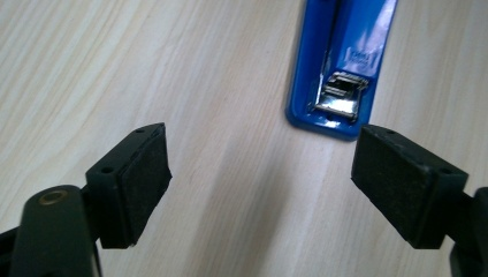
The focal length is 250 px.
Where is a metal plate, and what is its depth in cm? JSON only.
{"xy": [343, 64], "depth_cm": 12.8}
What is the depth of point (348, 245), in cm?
14.2
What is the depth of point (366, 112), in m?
0.144
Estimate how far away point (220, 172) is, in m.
0.146
